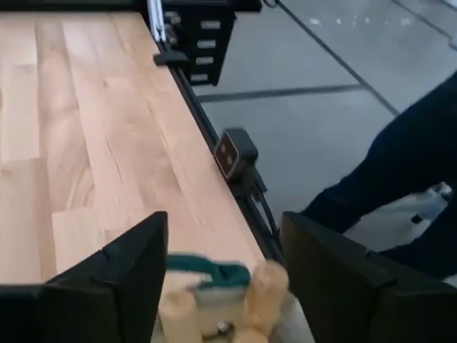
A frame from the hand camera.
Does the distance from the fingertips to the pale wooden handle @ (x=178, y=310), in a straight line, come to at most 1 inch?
No.
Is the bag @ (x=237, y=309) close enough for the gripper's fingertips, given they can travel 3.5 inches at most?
Yes.
